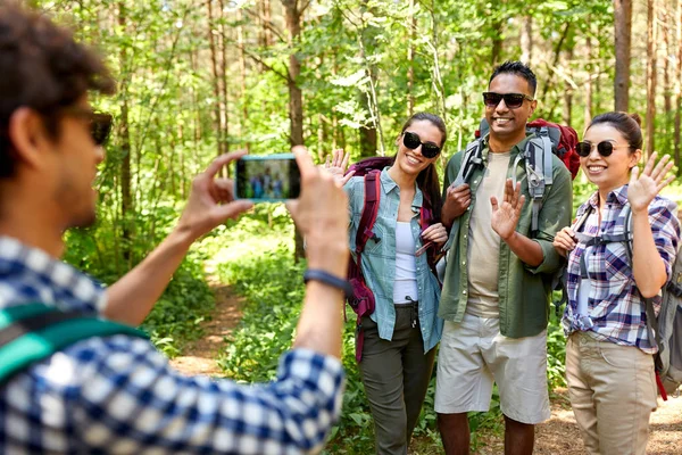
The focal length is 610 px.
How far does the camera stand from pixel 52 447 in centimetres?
90

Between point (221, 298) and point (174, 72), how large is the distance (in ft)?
14.2

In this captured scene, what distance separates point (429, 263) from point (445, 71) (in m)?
4.92

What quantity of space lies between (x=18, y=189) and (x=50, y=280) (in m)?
0.16

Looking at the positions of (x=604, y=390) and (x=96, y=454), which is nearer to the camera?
(x=96, y=454)

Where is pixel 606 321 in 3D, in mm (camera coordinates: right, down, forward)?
(1366, 483, 3143)

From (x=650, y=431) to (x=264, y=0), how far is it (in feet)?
48.2

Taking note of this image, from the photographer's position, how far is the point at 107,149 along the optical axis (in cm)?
911

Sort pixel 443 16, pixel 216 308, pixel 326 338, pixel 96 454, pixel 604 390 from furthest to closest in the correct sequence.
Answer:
pixel 216 308 → pixel 443 16 → pixel 604 390 → pixel 326 338 → pixel 96 454

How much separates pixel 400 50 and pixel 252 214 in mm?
11340

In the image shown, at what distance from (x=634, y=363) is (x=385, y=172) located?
1798mm

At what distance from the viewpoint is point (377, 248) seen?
145 inches

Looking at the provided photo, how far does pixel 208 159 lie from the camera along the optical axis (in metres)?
22.2

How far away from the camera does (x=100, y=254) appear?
396 inches

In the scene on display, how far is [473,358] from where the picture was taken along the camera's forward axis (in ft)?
12.3

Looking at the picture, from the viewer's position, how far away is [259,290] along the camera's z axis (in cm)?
1057

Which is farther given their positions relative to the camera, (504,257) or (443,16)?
(443,16)

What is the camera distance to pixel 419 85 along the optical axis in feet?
26.9

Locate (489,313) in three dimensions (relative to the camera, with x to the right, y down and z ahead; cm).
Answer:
(89, 52, 367)

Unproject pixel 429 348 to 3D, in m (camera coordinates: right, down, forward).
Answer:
(0.55, 0.75, 3.78)

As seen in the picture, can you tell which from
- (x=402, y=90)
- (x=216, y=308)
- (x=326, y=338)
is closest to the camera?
(x=326, y=338)

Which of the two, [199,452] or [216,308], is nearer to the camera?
[199,452]

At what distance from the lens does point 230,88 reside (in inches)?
943
